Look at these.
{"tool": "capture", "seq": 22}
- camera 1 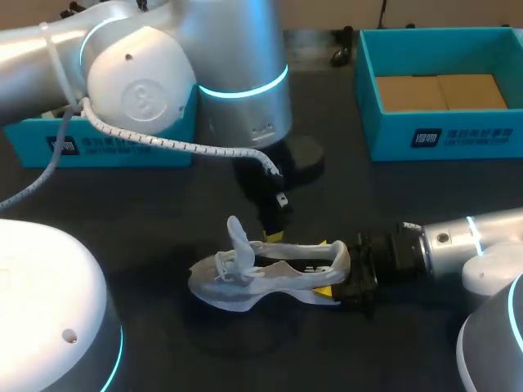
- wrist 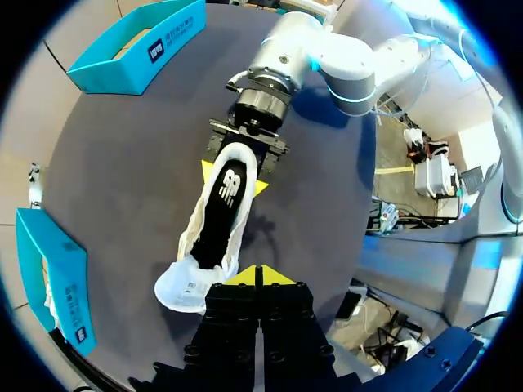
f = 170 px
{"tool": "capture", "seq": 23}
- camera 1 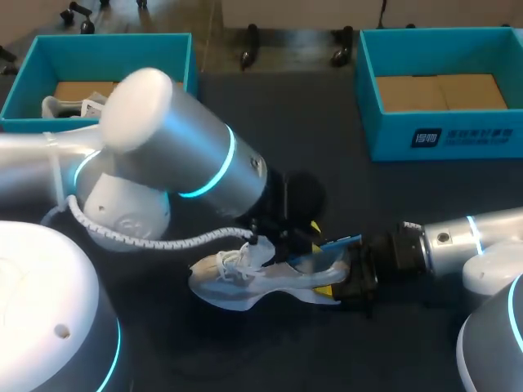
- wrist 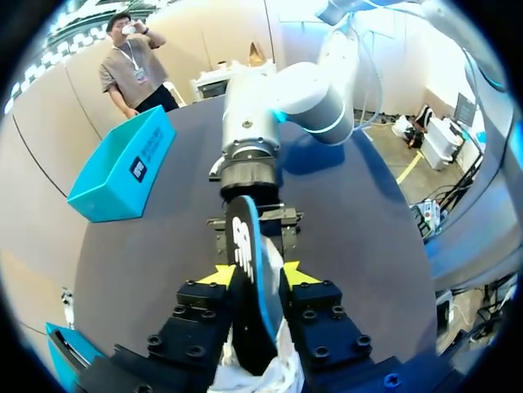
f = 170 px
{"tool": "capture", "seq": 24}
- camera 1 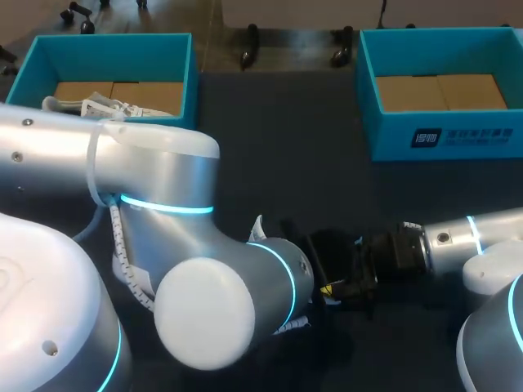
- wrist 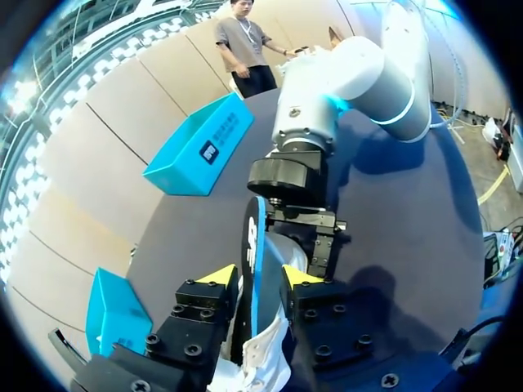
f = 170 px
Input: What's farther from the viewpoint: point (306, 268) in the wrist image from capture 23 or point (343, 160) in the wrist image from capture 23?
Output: The farther one is point (343, 160) in the wrist image from capture 23.
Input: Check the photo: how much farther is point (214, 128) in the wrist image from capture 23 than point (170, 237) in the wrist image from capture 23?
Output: 219 mm farther.
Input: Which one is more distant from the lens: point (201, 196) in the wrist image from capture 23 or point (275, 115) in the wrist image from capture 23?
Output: Looks like point (201, 196) in the wrist image from capture 23.
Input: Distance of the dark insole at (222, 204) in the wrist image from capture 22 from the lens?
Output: It's 281 mm away.
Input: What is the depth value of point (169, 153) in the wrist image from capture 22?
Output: The depth is 304 mm.
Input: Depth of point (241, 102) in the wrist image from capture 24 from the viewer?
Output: It's roughly 559 mm from the lens.
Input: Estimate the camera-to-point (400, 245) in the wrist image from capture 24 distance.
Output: Maybe 181 mm.
